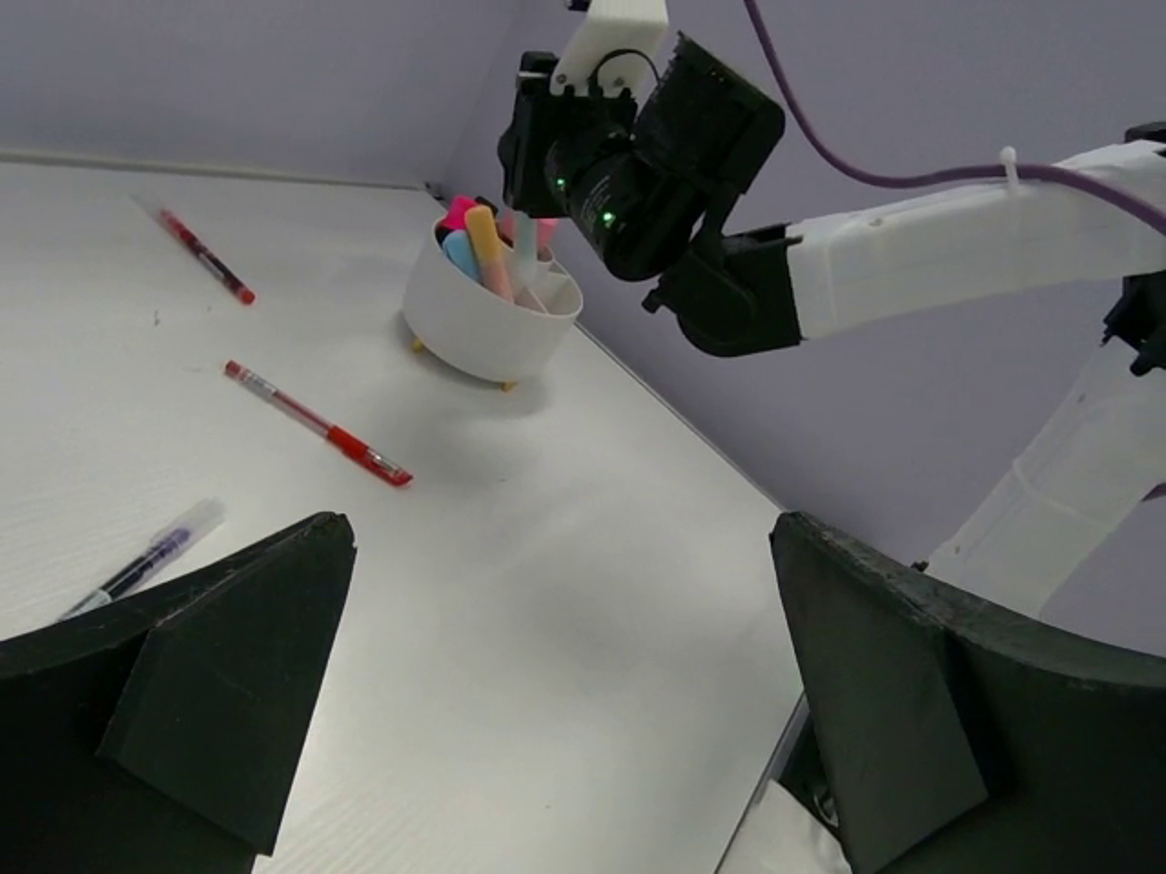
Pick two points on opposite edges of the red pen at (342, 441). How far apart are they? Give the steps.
Actual size ≈ 14.8 cm
Endpoints: (229, 365), (407, 484)
Size in the image = √((407 − 229)² + (484 − 365)²) = 214 px
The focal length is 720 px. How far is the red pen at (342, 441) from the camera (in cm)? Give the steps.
Depth = focal length × actual size / size in the image = 720 × 14.8 / 214 = 49.8 cm
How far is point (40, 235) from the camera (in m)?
0.491
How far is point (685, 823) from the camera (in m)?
0.413
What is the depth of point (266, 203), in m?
0.686
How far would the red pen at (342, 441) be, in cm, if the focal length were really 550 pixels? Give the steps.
Depth = focal length × actual size / size in the image = 550 × 14.8 / 214 = 38.0 cm
